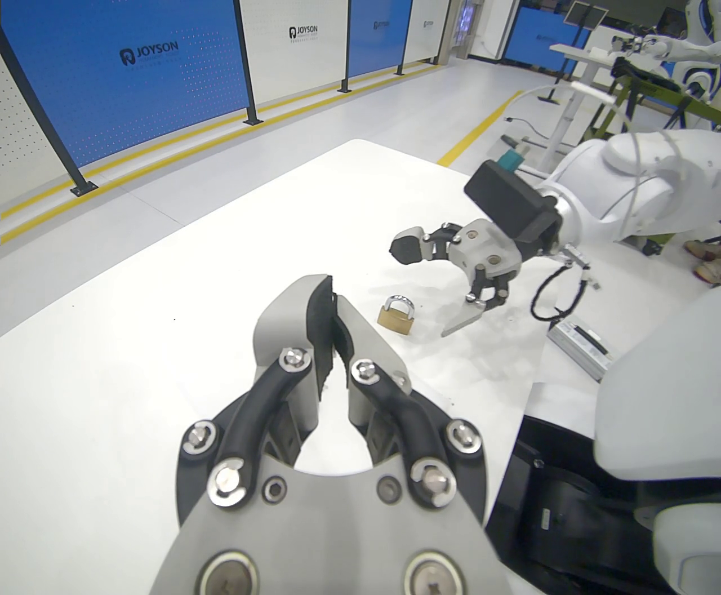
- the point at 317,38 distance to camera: 2.48 metres
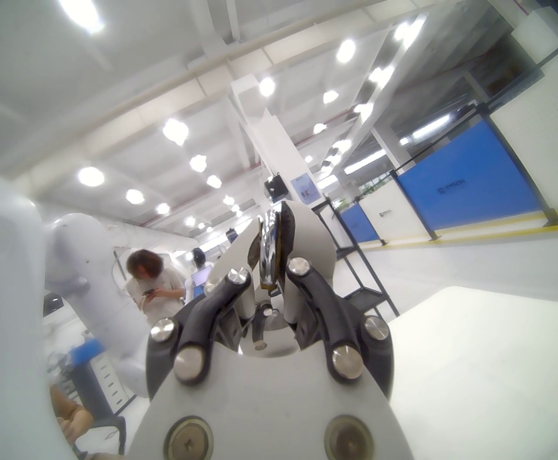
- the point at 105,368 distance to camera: 2.70 metres
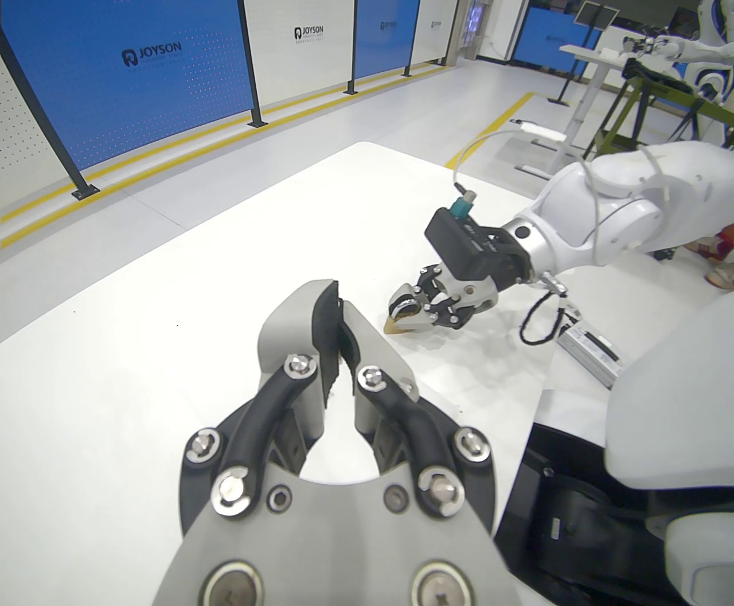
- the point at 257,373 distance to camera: 0.32 metres
